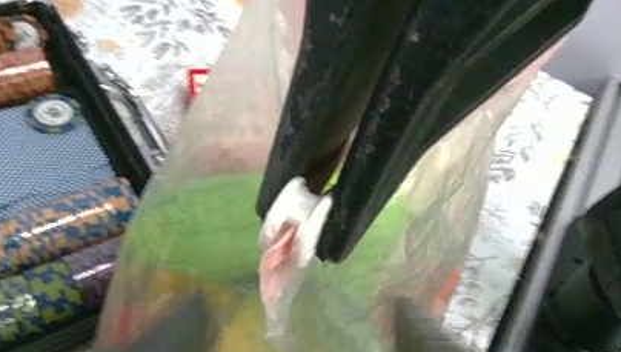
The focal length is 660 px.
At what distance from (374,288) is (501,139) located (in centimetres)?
46.7

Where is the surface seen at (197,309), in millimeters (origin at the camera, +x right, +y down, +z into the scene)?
(-22, 26, 128)

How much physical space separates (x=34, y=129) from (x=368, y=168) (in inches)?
16.97

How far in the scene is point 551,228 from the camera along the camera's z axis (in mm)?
561

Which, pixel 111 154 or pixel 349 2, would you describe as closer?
pixel 349 2

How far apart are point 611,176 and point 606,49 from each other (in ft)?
0.508

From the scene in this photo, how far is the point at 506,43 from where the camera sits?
13.7cm

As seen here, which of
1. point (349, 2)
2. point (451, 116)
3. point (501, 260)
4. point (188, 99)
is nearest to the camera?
point (349, 2)

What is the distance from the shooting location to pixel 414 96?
0.107 m

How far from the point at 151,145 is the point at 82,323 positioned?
0.578 feet

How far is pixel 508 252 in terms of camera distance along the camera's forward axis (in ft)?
1.772

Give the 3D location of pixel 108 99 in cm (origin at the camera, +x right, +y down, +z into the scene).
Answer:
(-15.5, -5.8, 51.0)

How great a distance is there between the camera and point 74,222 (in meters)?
0.428

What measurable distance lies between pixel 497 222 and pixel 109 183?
1.035ft

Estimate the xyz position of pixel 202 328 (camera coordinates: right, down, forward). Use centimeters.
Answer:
(-2.0, 2.7, 11.7)

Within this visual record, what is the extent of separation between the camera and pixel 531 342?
0.484 m

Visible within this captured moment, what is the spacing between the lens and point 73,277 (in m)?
0.403

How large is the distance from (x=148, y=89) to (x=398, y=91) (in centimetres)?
49.4

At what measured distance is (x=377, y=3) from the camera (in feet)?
0.342

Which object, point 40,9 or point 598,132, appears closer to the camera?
point 40,9

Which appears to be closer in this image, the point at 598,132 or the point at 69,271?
the point at 69,271

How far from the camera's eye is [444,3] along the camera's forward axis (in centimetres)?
9.8

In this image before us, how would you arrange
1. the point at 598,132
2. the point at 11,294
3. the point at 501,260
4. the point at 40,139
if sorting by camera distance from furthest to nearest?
1. the point at 598,132
2. the point at 501,260
3. the point at 40,139
4. the point at 11,294
